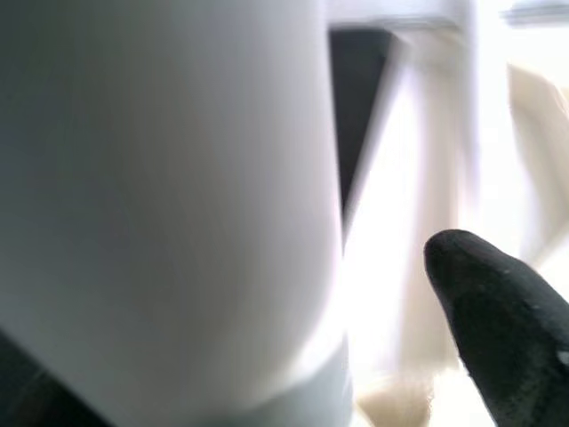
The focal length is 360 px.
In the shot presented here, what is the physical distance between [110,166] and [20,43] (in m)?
0.036

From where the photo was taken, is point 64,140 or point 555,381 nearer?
point 555,381

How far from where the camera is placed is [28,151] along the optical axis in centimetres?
9.7

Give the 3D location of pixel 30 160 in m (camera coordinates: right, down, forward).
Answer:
(-0.068, -0.013, 0.097)

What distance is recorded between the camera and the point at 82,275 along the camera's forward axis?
0.092 metres

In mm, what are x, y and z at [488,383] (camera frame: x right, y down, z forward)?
(40, 34, 71)

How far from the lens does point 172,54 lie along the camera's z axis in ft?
0.320

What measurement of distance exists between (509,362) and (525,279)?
1.6 centimetres

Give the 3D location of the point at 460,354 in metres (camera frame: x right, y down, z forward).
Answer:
(0.038, 0.031, 0.078)

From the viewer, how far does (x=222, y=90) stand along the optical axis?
4.08 inches

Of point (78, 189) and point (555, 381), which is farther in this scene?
point (78, 189)

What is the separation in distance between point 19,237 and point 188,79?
59 millimetres

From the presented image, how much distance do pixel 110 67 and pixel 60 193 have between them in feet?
0.117

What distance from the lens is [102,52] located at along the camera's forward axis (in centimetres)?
9.4

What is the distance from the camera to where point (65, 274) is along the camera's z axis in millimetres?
90

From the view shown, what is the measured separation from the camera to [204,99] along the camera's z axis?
3.96 inches

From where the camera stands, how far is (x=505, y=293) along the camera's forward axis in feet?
0.234

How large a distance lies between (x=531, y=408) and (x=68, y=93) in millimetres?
123

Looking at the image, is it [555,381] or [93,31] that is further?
[93,31]

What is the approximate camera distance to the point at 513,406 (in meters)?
0.066
